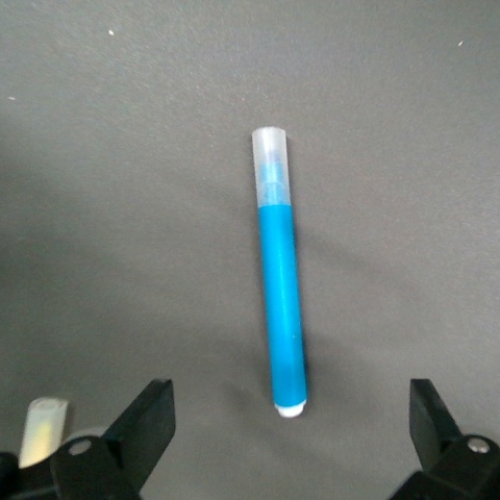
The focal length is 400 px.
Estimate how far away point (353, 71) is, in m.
0.191
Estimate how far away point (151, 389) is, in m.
0.139
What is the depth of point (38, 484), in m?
0.100
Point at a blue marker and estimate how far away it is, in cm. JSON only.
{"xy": [271, 166], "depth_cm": 18.2}
